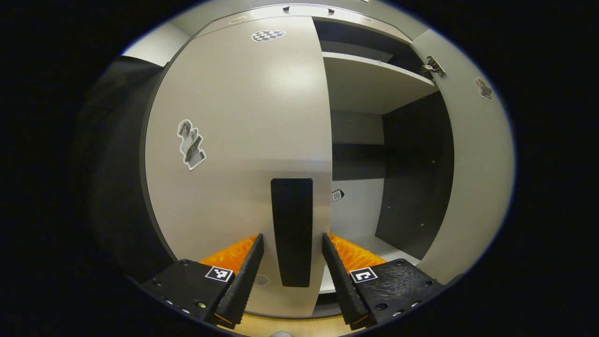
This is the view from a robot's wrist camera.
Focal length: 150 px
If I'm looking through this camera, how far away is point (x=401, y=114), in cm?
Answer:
29.8 cm.
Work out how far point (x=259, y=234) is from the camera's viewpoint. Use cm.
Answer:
Point (x=259, y=234) sits about 14.5 cm away.
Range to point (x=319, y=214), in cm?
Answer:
Roughly 14.6 cm.
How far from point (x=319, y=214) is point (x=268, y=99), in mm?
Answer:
Best guess: 142 mm.
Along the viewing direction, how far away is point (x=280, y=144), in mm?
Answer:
It's 139 mm away.
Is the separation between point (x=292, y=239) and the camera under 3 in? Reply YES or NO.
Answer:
NO
